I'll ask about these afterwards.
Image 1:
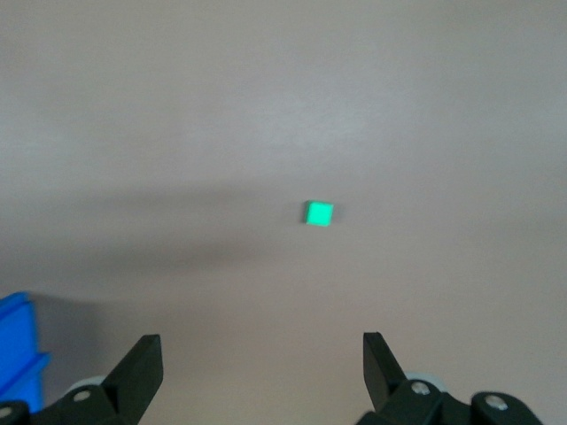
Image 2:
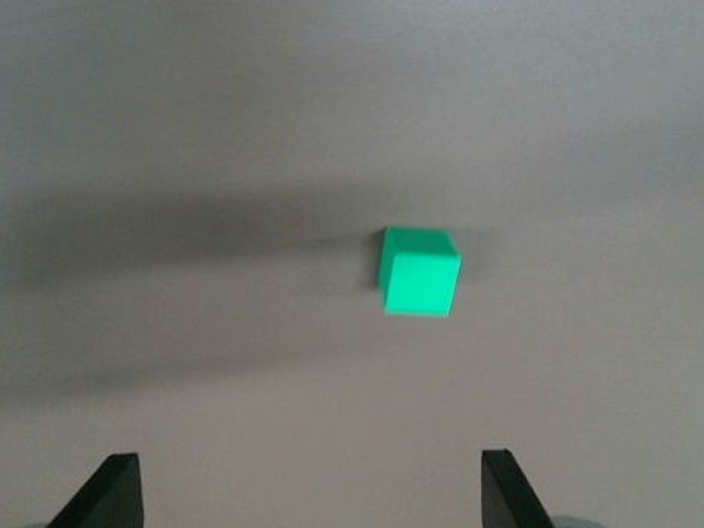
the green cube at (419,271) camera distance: 0.302 meters
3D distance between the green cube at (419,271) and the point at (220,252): 0.112 meters
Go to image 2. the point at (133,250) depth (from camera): 0.322 meters
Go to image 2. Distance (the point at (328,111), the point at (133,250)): 0.133 meters
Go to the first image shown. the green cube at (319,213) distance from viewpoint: 0.567 meters
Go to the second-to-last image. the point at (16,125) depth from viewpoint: 0.542 meters
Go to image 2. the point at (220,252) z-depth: 0.326 meters
